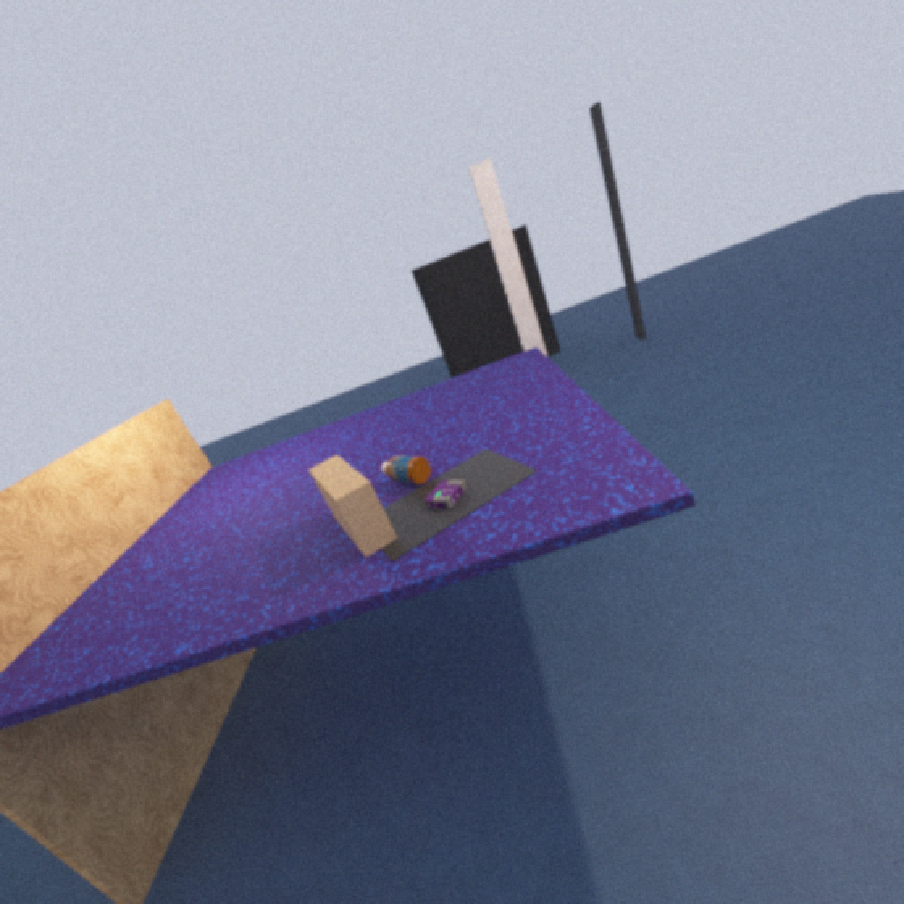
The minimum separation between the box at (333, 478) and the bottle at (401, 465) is 0.08 m.
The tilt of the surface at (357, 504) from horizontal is 90 deg.
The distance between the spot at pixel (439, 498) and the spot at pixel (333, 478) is 0.21 m.
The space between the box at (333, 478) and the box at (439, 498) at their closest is 0.08 m.
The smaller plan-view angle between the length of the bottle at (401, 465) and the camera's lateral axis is 39 deg.
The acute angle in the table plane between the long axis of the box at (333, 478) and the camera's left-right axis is 60 deg.
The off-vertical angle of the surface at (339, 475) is 90 deg.
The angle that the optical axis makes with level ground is 23 deg.
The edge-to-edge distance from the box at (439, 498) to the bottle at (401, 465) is 0.07 m.
